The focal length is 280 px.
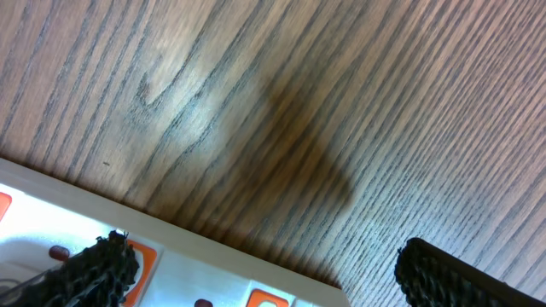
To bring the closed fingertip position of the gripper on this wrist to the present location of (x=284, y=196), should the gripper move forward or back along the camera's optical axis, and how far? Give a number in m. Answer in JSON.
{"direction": "forward", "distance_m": 0.026}

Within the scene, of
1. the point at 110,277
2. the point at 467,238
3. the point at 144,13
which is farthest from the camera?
the point at 467,238

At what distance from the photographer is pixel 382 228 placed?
0.124 m

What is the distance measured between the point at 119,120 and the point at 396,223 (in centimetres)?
12.7

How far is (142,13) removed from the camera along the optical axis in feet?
0.347

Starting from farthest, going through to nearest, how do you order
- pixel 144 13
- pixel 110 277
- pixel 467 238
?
pixel 467 238
pixel 144 13
pixel 110 277

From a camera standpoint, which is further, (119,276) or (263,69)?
(263,69)

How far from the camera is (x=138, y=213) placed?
0.115 metres

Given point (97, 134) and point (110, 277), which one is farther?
point (97, 134)

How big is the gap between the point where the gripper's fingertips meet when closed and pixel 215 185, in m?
0.039

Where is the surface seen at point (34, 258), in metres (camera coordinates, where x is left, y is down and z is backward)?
(0.081, 0.037, -0.094)

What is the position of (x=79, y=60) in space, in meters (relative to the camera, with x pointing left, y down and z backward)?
(0.075, -0.036, -0.108)

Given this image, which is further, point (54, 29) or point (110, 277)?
point (54, 29)

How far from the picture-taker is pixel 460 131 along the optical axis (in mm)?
117

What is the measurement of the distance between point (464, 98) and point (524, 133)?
3.2cm

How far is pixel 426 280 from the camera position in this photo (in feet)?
0.257

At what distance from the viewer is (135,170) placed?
0.383ft

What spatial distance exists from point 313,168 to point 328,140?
0.044 feet

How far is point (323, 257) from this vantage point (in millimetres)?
126

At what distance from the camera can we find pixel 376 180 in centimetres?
12.0

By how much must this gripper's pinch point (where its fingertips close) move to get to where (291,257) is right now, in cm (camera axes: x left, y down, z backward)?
(-1.0, 1.3, -3.1)

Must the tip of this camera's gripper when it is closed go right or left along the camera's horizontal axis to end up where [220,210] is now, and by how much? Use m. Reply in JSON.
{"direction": "left", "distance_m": 0.022}

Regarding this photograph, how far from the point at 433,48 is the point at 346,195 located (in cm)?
7.0

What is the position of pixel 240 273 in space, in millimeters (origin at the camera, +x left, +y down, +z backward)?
(12, 47, -107)

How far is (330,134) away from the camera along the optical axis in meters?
0.116

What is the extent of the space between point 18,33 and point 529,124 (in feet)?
0.692

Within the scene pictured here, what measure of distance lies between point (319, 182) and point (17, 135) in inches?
5.00
